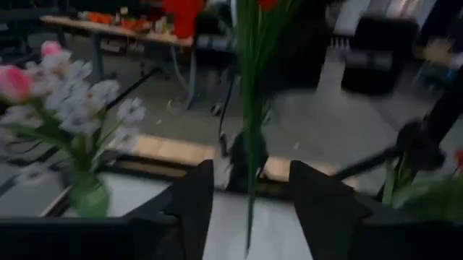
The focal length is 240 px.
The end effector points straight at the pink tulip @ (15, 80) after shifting 27 cm left and 2 cm up.
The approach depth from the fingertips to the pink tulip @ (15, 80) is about 18 cm.
